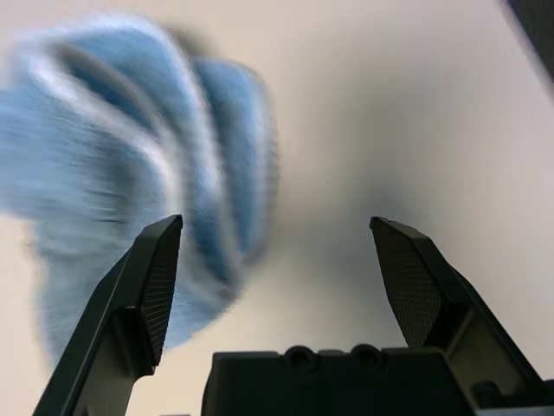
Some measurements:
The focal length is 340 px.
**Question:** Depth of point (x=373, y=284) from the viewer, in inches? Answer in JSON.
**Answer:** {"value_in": 7.1}

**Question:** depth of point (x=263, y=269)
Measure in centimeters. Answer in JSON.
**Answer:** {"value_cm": 18.9}

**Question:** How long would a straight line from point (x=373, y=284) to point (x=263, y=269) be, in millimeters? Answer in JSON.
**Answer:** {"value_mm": 59}

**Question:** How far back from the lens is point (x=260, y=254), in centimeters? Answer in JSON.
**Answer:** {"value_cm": 19.0}

